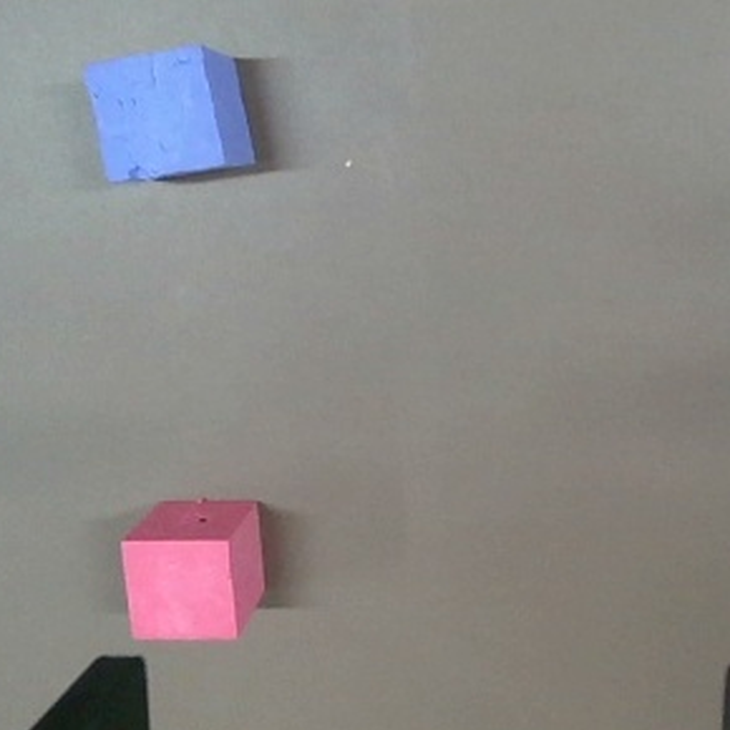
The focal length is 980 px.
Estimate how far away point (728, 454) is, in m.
0.571
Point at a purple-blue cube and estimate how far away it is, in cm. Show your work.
Pixel: (169, 106)
Endpoints: (98, 125), (242, 101)
Size in the image = sqrt((242 - 98)^2 + (125 - 101)^2) = 146 px
True size ≈ 7.3 cm
Depth = focal length * true size / size in the image = 980 * 7.3 / 146 = 49.0 cm
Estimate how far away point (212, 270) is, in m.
0.558
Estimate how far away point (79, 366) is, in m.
0.572
